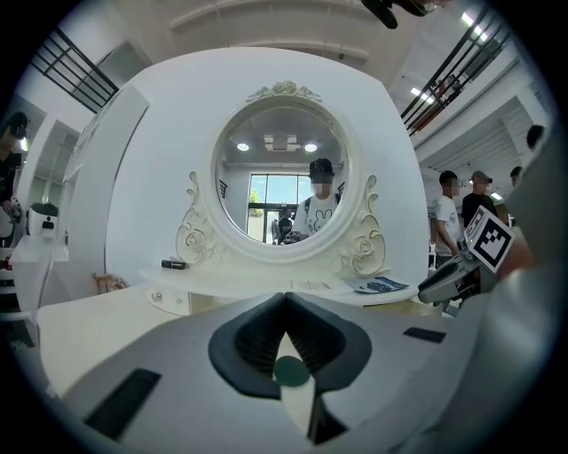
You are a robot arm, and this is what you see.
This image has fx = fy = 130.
**Is the distance from the camera to the point at (243,285) smaller than the distance from the camera to the point at (227,148)? (Y/N)**
Y

**Is the distance from the camera to the point at (304,285) smaller than the distance from the camera to the point at (161,235)? (Y/N)**
Y

**Is the distance from the camera to the point at (366,274) smaller than the distance from the camera to the point at (272,121)? (Y/N)**
Y

**For this image, is the point at (403,215) less than 90 centimetres away from the camera? (Y/N)**
Y

**Give me the direct distance from the point at (227,148) to the point at (272,121). No need to be exact. Write numbers in words.**
twenty-one centimetres

**Distance, the point at (403,215) to the point at (304,285)? No need to be exact. Write numbers in words.**
forty-four centimetres

